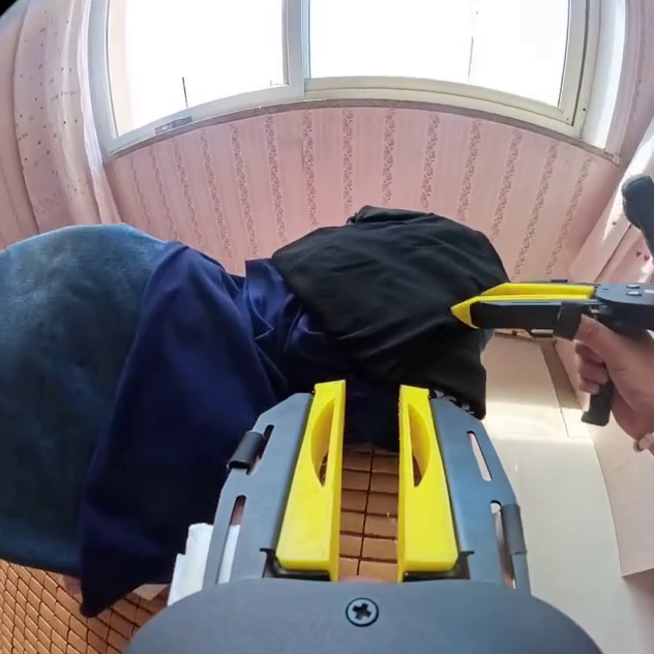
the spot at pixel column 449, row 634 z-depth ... 0.028m
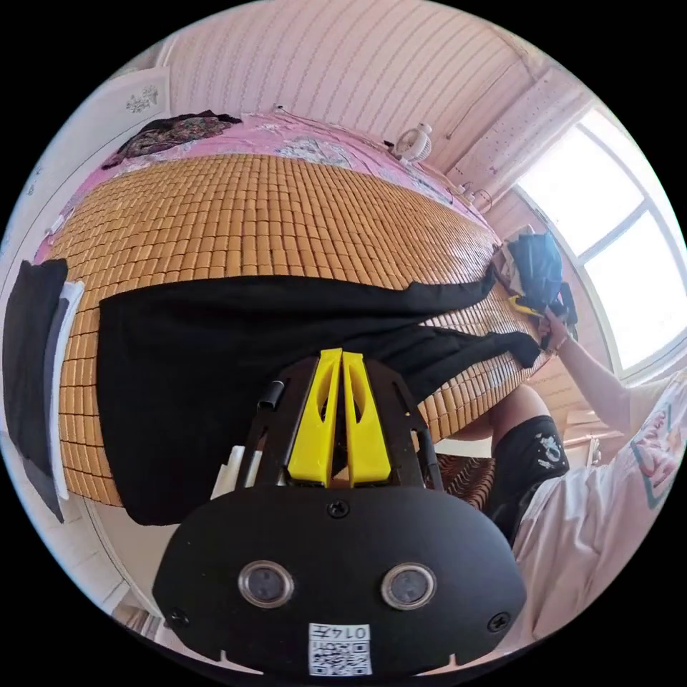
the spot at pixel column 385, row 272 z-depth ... 0.372m
